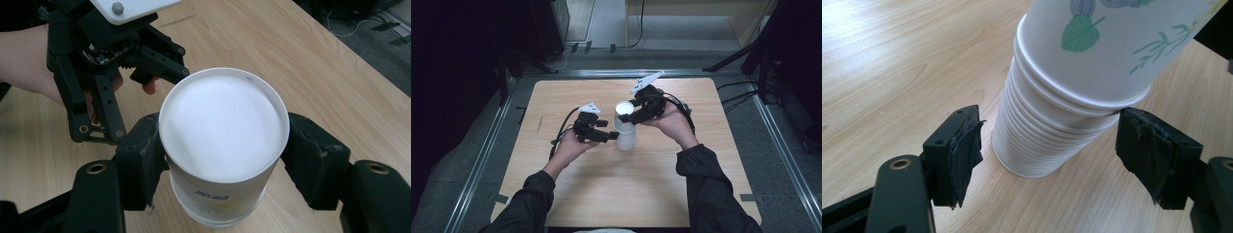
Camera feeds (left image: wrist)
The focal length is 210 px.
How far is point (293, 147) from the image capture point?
8.6 centimetres

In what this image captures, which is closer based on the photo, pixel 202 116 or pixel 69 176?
pixel 202 116

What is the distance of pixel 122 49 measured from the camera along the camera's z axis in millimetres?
161

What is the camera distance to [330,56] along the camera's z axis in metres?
0.361

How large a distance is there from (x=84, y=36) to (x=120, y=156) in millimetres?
115

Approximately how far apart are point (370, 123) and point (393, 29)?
150.0 centimetres

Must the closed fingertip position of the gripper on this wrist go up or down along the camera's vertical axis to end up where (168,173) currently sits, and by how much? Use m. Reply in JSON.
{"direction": "down", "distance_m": 0.068}

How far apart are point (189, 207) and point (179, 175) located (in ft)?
0.113

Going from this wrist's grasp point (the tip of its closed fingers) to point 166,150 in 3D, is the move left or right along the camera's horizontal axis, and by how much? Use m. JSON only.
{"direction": "left", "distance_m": 0.024}

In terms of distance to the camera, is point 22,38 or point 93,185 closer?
point 93,185

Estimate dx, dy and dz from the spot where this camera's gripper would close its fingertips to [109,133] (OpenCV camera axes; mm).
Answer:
(-76, 5, 34)

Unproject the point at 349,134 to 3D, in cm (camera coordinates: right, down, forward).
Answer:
(20.0, 2.5, 29.1)

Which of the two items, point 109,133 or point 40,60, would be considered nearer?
point 109,133

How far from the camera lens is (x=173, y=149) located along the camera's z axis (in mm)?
83

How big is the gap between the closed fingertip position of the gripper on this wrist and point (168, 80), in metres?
0.111

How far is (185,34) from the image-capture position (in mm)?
404

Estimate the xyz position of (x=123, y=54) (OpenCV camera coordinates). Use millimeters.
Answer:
(-64, -48, 165)

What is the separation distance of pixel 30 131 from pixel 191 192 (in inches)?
13.60

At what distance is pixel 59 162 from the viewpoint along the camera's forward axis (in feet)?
0.953

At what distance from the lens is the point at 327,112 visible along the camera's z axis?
309mm

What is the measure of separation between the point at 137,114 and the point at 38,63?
16.3cm

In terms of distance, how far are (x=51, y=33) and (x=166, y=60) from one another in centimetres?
8.4

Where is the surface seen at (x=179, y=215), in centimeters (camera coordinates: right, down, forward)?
(-3.0, 11.9, 25.0)

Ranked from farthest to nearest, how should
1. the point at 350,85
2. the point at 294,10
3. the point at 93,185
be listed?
the point at 294,10 → the point at 350,85 → the point at 93,185

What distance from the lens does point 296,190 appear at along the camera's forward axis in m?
0.258

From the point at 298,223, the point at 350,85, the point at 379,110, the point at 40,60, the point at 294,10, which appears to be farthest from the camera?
the point at 294,10

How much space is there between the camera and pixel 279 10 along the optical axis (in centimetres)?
42.7
